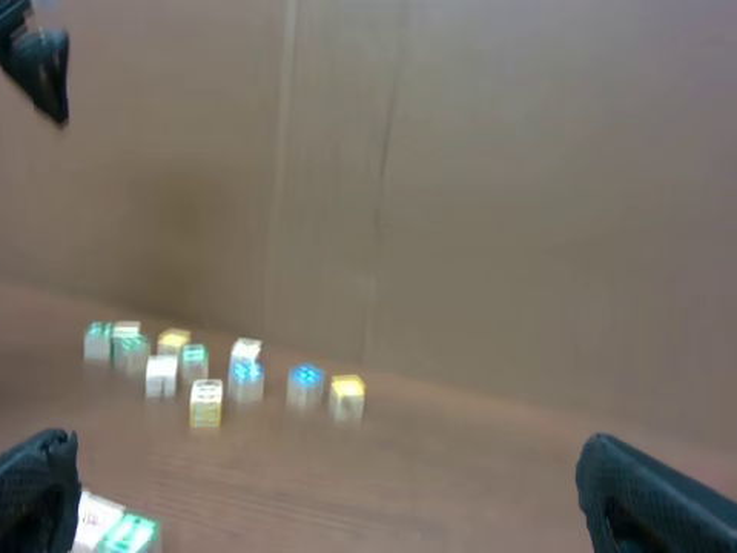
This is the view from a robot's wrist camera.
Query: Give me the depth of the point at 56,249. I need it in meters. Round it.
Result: Approx. 0.80 meters
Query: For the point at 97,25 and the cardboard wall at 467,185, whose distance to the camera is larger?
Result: The point at 97,25
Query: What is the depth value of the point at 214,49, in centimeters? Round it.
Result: Approx. 64 centimeters
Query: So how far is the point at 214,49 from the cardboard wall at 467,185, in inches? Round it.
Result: Approx. 15 inches
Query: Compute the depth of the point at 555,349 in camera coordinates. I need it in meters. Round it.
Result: Approx. 0.61 meters
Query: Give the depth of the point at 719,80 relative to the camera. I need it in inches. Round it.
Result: Approx. 20 inches
